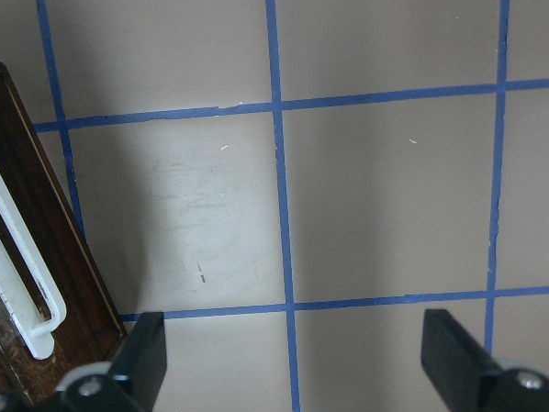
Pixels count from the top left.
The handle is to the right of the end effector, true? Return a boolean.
False

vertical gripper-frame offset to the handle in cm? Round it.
9 down

